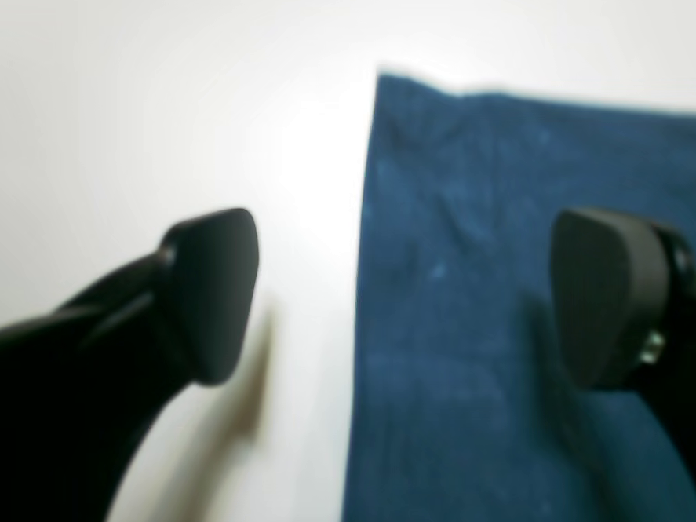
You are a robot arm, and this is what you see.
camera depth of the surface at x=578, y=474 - 12.8 centimetres.
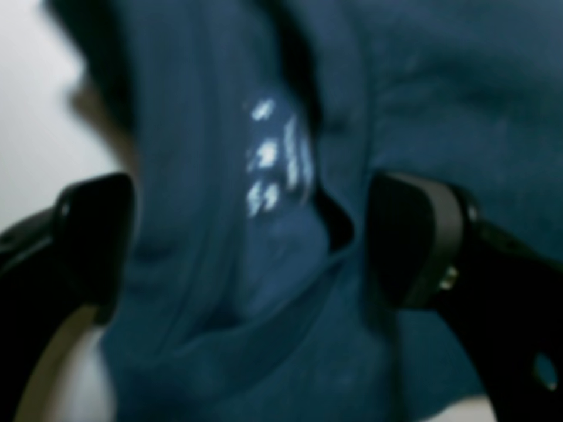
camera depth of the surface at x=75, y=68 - 9.6 centimetres.
